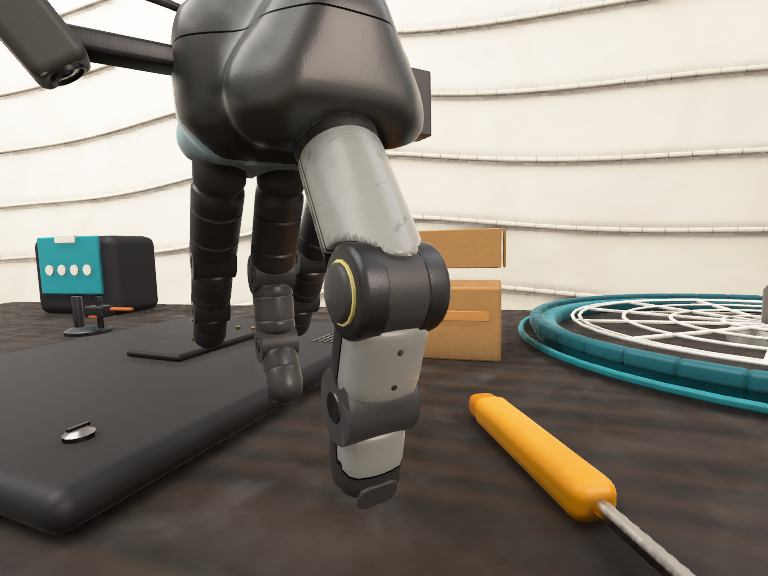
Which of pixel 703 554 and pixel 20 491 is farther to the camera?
pixel 20 491

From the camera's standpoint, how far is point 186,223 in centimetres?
160.4

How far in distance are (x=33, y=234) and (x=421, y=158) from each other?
173.0 cm

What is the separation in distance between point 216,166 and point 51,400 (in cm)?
27.7

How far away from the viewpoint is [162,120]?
1.587 m

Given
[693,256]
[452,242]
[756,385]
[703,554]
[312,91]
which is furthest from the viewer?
[693,256]

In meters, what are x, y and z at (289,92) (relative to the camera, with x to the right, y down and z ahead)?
(-0.029, -0.059, 0.126)

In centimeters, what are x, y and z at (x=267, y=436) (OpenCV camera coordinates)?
(-8.7, 11.1, 31.2)

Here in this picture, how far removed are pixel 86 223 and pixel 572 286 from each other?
1887 mm

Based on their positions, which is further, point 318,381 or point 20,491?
point 318,381

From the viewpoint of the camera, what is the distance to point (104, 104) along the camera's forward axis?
65.04 inches

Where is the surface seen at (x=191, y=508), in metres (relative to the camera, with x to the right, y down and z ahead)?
(-0.105, 0.120, 0.227)

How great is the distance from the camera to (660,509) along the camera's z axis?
217mm

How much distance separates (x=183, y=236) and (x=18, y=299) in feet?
3.123

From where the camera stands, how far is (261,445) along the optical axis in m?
0.298

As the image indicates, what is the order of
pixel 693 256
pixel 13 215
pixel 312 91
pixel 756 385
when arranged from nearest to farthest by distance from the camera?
1. pixel 312 91
2. pixel 756 385
3. pixel 693 256
4. pixel 13 215

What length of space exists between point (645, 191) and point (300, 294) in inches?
48.52

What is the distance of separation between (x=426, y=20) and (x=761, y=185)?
3.444ft

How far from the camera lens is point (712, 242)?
3.770 ft

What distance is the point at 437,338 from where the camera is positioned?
1.663ft

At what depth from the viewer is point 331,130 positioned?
0.135 metres

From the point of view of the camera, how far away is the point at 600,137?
1197 mm
